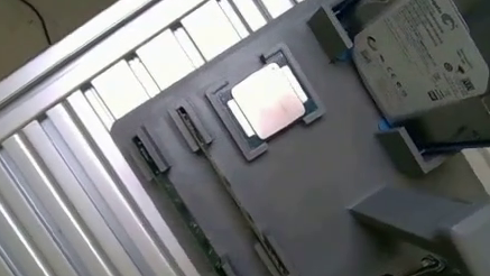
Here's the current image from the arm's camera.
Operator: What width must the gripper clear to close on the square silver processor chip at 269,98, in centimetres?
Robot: approximately 5.0 centimetres
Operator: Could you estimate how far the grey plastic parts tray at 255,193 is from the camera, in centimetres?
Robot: approximately 31.8 centimetres
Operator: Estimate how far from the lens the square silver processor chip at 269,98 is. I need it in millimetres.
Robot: approximately 302 millimetres
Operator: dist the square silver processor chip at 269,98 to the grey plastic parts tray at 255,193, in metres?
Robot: approximately 0.068 metres
